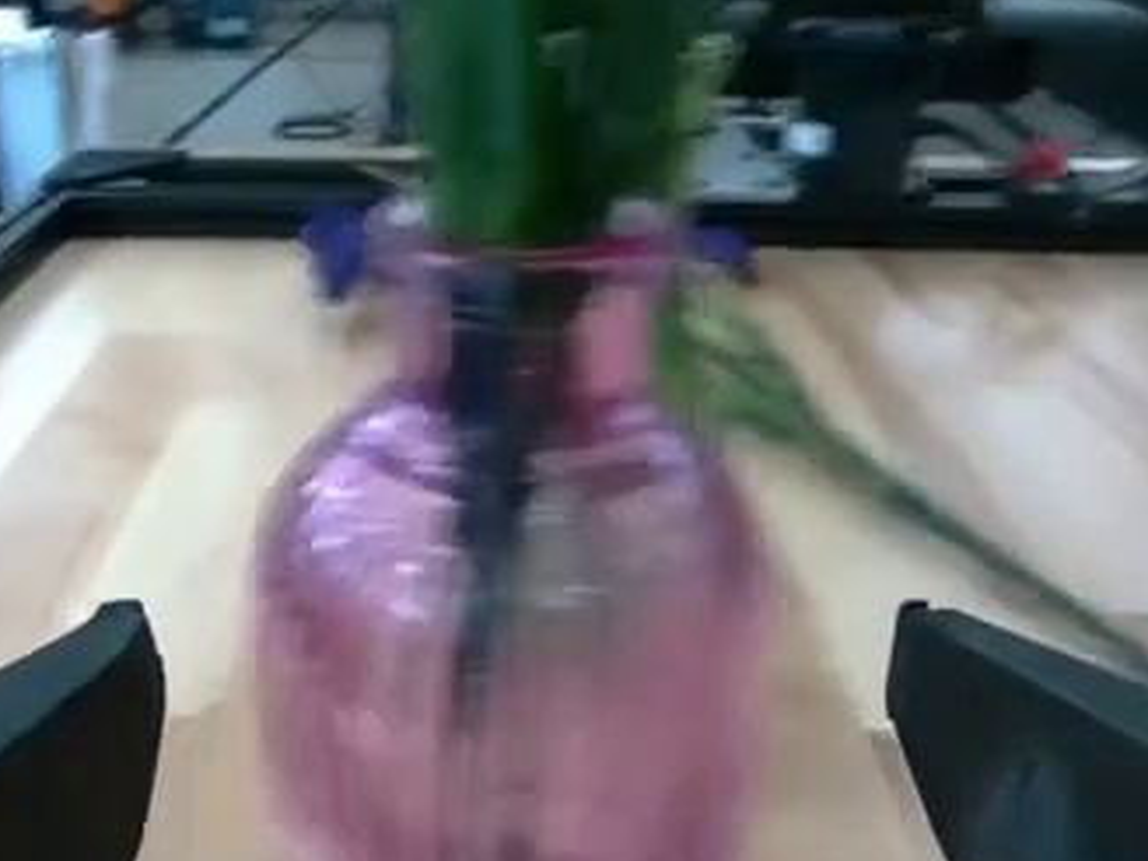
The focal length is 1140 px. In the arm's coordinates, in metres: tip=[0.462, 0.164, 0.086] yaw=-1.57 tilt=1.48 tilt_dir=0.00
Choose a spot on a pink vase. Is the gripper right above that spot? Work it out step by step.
Pink vase: at (509, 687)
Going straight down, the gripper lands at: (536, 727)
Offset right in the picture ≈ -0.003 m
Offset up in the picture ≈ 0.002 m
Picture right, in the arm's axes = (cos(yaw), sin(yaw)) = (cos(-1.57), sin(-1.57)) = (0.001, -1.000)
Picture up, in the arm's axes = (-sin(yaw), cos(yaw)) = (1.000, 0.001)
Move = offset right · picture right + offset up · picture up = -0.003 · (0.001, -1.000) + 0.002 · (1.000, 0.001) = (0.002, 0.003) m
Target = tip + move = (0.462, 0.164) + (0.002, 0.003) = (0.464, 0.167) m
Length of the move = √(0.002² + 0.003²) = 0.004 m
Lined up (within 0.02 m)? 0.004 < 0.02, so yes
